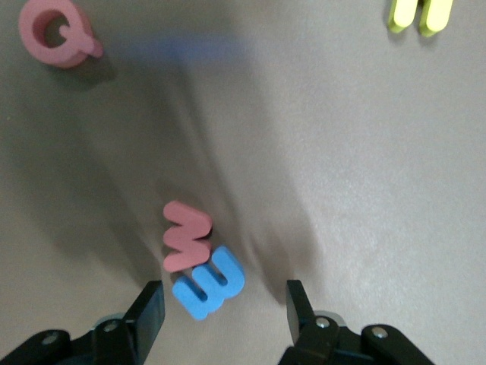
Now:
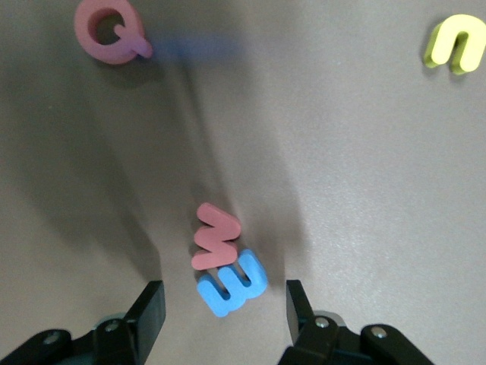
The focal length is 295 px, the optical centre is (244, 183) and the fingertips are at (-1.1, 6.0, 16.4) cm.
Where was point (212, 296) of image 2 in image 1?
[188, 298]
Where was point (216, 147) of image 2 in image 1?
[185, 145]
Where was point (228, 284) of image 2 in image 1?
[204, 285]
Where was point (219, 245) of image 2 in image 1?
[190, 244]
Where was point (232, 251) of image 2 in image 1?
[204, 249]
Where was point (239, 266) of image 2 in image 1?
[213, 265]
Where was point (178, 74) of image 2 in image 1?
[134, 71]
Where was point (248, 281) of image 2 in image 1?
[224, 280]
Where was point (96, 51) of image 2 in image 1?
[44, 55]
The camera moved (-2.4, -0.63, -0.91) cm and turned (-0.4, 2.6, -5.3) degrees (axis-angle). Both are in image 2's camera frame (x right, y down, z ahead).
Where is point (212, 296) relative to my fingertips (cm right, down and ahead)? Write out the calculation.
Match in image 1: (188, 298)
Lens distortion: small
Corrected for the turn = (188, 298) rotated by (0.4, -2.6, 5.3) degrees = (164, 291)
Parallax in x = 164 - 212 = -48 px
Pixels from centre = 164 - 244 = -80 px
Depth = (focal length × move right - pixels from centre × move ahead) / parallax = (295 × (-2.4) - (-80) × (-0.91)) / (-48) = (-708 - 72.8) / (-48) = -780.8 / (-48) = 16.3 cm
Right of the camera = (x - centre x) × depth / focal length = (212 - 244) × 16.3 / 295 = -1.8 cm
Down from the camera = (y - centre y) × depth / focal length = (296 - 183) × 16.3 / 295 = 6.2 cm
From the fingertips = (right, down, depth) - fingertips = (-1.8, 6.2, 16.3) - (-1.1, 6.0, 16.4) = (-0.7, 0.2, -0.1) cm
Between the fingers? yes
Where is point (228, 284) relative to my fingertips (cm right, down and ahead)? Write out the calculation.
Match in image 1: (204, 285)
Lens distortion: small
Corrected for the turn = (204, 285) rotated by (0.4, -2.6, 5.3) degrees = (181, 279)
Parallax in x = 181 - 228 = -47 px
Pixels from centre = 181 - 244 = -63 px
Depth = (focal length × move right - pixels from centre × move ahead) / parallax = (295 × (-2.4) - (-63) × (-0.91)) / (-47) = (-708 - 57.33) / (-47) = -765.33 / (-47) = 16.3 cm
Right of the camera = (x - centre x) × depth / focal length = (228 - 244) × 16.3 / 295 = -0.9 cm
Down from the camera = (y - centre y) × depth / focal length = (284 - 183) × 16.3 / 295 = 5.6 cm
From the fingertips = (right, down, depth) - fingertips = (-0.9, 5.6, 16.3) - (-1.1, 6.0, 16.4) = (0.2, -0.4, -0.1) cm
Between the fingers? yes
